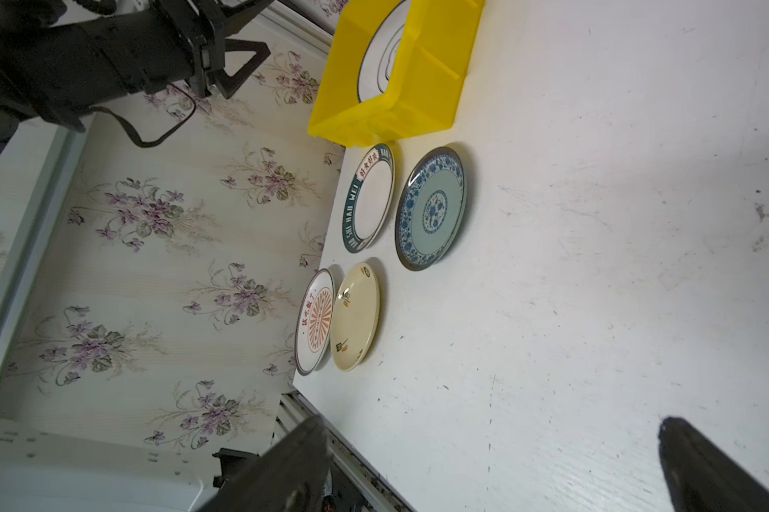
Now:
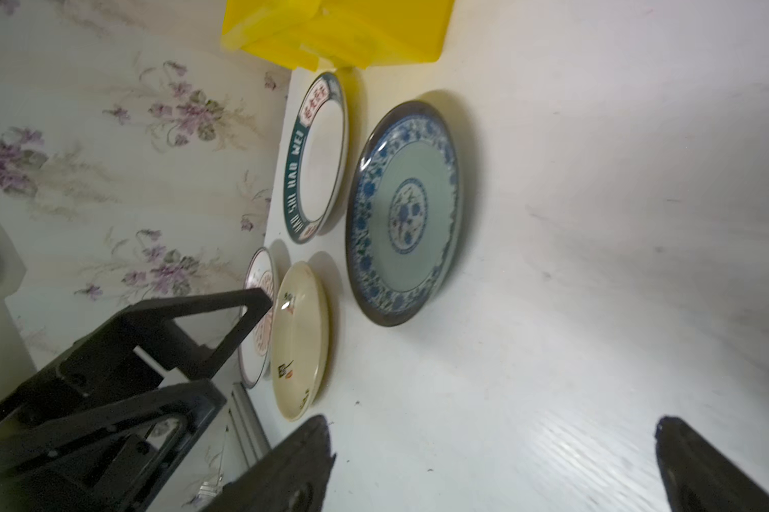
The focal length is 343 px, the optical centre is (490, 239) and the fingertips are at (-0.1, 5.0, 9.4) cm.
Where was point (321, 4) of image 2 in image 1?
[397, 100]
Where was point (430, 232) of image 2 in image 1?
[449, 215]
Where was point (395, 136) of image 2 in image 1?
[427, 170]
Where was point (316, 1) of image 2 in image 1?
[395, 99]
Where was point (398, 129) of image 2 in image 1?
[429, 165]
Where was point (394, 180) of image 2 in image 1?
[426, 194]
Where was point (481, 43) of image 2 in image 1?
[475, 116]
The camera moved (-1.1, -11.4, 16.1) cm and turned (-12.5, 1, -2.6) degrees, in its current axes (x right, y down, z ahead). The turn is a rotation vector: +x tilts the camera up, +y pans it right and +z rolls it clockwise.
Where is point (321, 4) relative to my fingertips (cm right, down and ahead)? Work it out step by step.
Match in image 1: (397, 100)
Lens distortion: small
With the camera's turn undone = (397, 100) rotated by (12.5, -1, 2.6) degrees = (387, -3)
Disparity in x = 387 − 321 = 66 px
Pixels from centre = 387 − 490 = -103 px
Depth = (focal length × move right − pixels from centre × move ahead) / disparity = (343 × (-1.1) − (-103) × 16.1) / 66 = (-377.3 − (-1658.3)) / 66 = 1281 / 66 = 19.4 cm
Right of the camera ≈ -9.6 cm
Down from the camera ≈ -12.5 cm
Offset = (right, down, depth) − fingertips = (-9.6, -12.5, 19.4) − (-0.1, 5.0, 9.4) = (-9.5, -17.5, 10.0) cm
Between the fingers? no
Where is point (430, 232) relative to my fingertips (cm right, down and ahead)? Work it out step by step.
Match in image 1: (449, 215)
Lens distortion: small
With the camera's turn undone = (449, 215) rotated by (12.5, -1, 2.6) degrees = (444, 135)
Disparity in y = 135 − 232 = -97 px
Pixels from centre = 135 − 239 = -104 px
Depth = (focal length × move down − pixels from centre × move ahead) / disparity = (343 × (-11.4) − (-104) × 16.1) / (-97) = (-3910.2 − (-1674.4)) / (-97) = -2235.8 / (-97) = 23.0 cm
Right of the camera = (x − centre x) × depth / focal length = (430 − 490) × 23.0 / 343 = -4.0 cm
Down from the camera = (y − centre y) × depth / focal length = (232 − 239) × 23.0 / 343 = -0.5 cm
Offset = (right, down, depth) − fingertips = (-4.0, -0.5, 23.0) − (-0.1, 5.0, 9.4) = (-3.9, -5.5, 13.6) cm
Between the fingers? no
